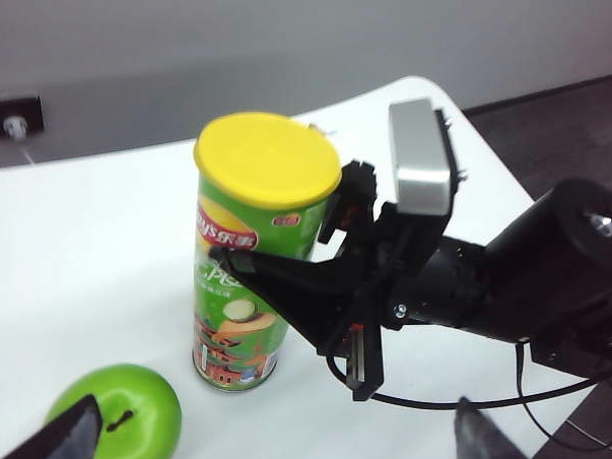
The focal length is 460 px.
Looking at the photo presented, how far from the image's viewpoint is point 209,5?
78.3 cm

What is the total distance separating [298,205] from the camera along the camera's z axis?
0.703 feet

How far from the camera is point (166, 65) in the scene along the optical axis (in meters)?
0.847

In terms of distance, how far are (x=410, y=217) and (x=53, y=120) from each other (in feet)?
2.640

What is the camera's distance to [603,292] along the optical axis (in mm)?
229

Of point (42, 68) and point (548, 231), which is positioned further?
point (42, 68)

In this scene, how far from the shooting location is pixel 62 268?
37.4 cm

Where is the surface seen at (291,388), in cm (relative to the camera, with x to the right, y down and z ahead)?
(-1.2, 13.3, 38.6)

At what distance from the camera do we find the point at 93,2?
2.221 ft

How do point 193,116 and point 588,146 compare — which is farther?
point 588,146

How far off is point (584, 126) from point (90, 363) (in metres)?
2.318

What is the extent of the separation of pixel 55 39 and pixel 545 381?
79.4cm

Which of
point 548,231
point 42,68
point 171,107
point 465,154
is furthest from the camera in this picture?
point 171,107

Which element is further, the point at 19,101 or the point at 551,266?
the point at 19,101

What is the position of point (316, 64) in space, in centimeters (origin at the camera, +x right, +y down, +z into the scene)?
(2.4, -38.1, 106.5)

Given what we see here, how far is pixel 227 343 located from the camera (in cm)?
30.3

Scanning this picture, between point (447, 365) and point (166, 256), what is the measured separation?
0.284 meters

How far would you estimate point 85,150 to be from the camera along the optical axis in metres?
0.926

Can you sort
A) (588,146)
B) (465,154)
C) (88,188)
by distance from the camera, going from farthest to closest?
(588,146)
(465,154)
(88,188)

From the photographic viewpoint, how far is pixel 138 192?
431 mm

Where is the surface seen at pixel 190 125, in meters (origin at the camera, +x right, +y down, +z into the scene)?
(-0.254, -0.229, 1.022)

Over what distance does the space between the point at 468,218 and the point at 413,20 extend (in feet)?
2.422

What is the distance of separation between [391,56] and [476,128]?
2.425 ft
